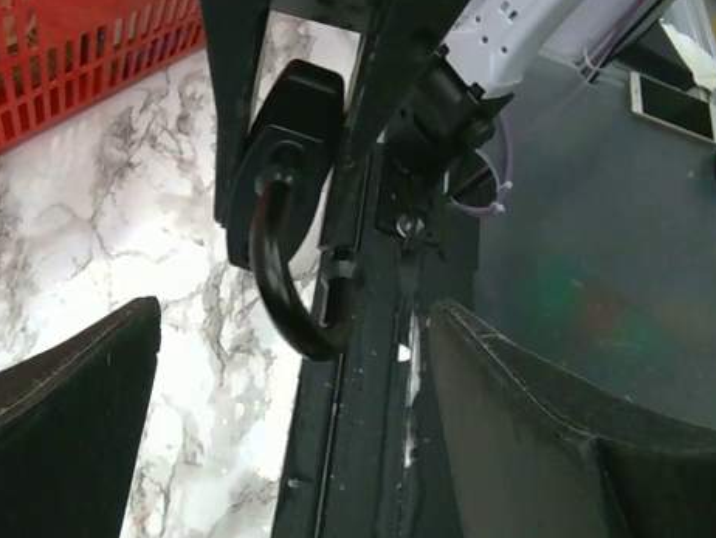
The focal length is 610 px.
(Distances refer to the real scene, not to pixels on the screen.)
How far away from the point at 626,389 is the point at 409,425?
0.249 metres

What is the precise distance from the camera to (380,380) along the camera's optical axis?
0.530 m

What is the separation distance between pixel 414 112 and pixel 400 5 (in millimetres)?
435

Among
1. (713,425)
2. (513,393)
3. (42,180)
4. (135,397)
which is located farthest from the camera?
(713,425)

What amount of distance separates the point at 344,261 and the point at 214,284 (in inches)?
14.06

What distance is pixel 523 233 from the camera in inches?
26.32

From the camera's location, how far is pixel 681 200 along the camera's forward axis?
80.3cm

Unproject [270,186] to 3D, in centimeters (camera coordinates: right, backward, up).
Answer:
(-2.2, -15.2, 2.1)

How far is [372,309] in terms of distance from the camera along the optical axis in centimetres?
55.8

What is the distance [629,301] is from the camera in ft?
2.247

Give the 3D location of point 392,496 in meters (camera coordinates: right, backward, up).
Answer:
(0.027, -0.489, -0.179)

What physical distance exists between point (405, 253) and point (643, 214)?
350 mm

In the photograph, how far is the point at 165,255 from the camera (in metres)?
0.502

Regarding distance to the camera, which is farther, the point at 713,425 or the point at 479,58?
the point at 713,425

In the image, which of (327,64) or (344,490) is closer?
(344,490)

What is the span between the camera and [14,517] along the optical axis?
0.080 m

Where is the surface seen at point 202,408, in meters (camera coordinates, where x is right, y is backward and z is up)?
(-0.119, -0.461, -0.106)

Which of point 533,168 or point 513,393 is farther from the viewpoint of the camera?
point 533,168

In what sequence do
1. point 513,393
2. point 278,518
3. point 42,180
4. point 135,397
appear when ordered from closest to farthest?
point 513,393, point 135,397, point 278,518, point 42,180

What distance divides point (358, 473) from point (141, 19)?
0.407m

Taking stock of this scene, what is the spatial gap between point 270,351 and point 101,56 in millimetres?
280

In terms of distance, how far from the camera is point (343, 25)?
0.211 metres

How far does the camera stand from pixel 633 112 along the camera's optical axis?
84.9cm
